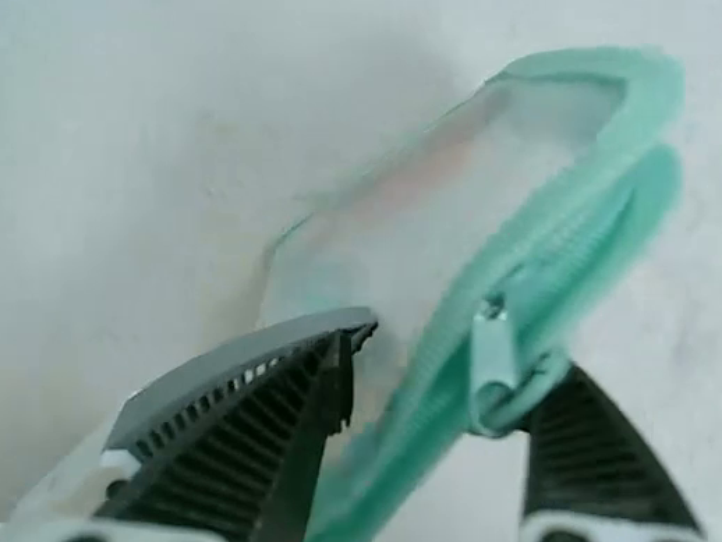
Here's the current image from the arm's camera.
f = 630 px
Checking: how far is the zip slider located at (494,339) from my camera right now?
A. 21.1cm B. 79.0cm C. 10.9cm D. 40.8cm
C.
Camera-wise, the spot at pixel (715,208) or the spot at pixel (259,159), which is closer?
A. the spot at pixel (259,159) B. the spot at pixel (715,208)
B.
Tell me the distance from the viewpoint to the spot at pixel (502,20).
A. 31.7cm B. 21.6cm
A.
